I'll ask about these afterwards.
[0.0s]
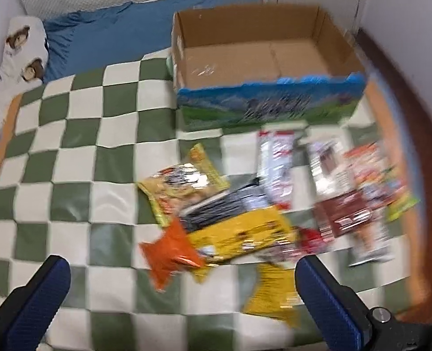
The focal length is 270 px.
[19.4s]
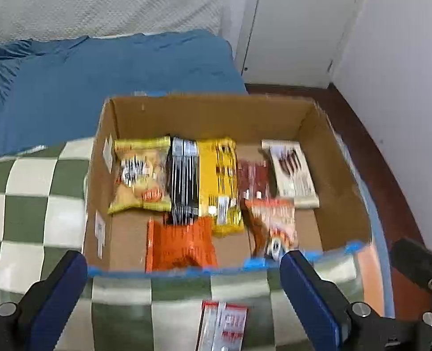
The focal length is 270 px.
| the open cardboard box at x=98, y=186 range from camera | 318 mm |
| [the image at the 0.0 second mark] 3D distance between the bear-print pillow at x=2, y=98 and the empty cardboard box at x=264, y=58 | 1225 mm |
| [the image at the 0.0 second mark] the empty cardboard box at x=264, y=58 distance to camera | 534 mm |
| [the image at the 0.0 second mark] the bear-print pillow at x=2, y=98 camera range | 987 mm |
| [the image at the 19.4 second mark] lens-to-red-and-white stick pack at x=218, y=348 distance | 300 mm |
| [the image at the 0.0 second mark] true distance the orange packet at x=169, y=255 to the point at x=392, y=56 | 2225 mm |
